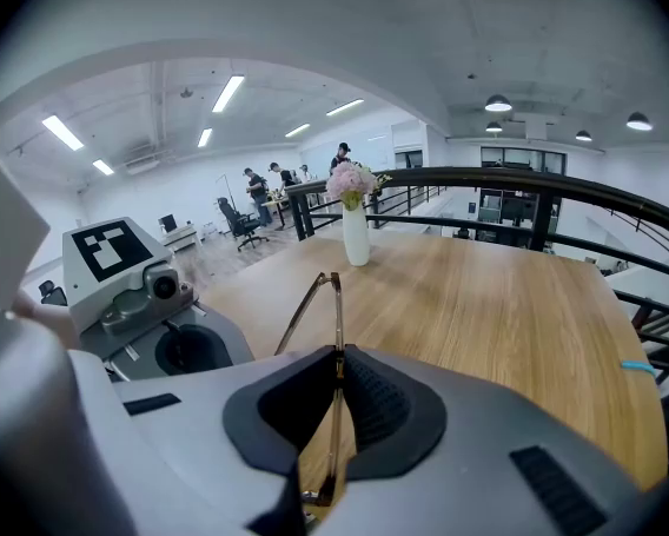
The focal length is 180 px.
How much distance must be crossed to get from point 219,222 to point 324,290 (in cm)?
575.4

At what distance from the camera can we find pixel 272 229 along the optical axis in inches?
173.85

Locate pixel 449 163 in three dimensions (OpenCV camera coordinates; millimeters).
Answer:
(3502, -3187, 4330)

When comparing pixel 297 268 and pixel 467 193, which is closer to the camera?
pixel 297 268

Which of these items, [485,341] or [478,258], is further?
[478,258]

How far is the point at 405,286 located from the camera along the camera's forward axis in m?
0.413

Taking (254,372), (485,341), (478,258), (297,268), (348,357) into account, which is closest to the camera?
(254,372)

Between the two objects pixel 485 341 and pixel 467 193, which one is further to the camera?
pixel 467 193

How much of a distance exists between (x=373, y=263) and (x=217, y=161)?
600.2cm

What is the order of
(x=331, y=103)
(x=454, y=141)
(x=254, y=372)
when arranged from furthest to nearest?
1. (x=454, y=141)
2. (x=331, y=103)
3. (x=254, y=372)

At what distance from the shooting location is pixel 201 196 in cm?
428.4

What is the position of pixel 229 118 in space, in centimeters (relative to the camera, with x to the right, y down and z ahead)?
(-264.7, -363.1, 320.7)

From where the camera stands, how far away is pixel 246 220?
339.1 centimetres

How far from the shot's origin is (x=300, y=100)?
3301mm

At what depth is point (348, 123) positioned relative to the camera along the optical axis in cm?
427.5

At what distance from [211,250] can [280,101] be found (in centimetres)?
398.6

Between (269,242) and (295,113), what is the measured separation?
373.2cm

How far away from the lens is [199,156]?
386.2 centimetres

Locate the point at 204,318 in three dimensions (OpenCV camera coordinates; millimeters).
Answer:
(-107, 42, 127)

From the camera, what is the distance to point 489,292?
32.5 centimetres

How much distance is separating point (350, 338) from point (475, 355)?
0.708ft

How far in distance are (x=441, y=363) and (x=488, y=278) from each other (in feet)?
0.933

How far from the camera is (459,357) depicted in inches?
9.11
